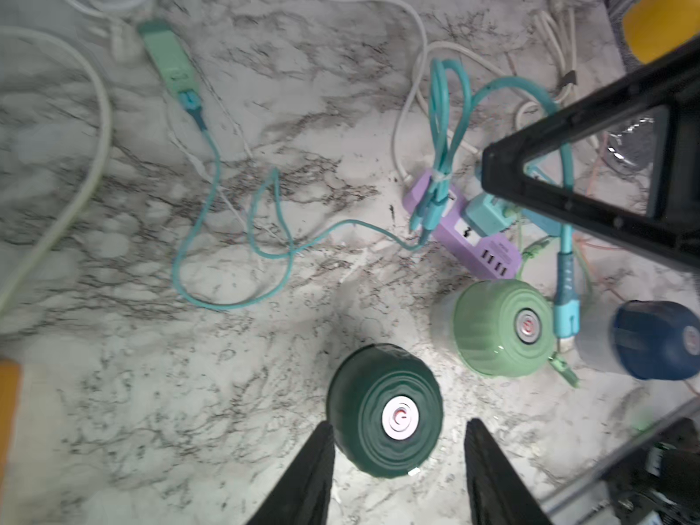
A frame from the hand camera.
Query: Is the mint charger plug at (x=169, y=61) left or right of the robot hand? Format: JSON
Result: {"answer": "left"}
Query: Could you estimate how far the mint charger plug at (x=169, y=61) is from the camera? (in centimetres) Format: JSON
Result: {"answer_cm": 26.6}
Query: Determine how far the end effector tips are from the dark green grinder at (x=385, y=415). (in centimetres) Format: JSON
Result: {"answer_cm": 11.2}
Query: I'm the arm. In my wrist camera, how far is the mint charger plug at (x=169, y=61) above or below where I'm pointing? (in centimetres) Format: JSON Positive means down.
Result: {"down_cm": -12.2}
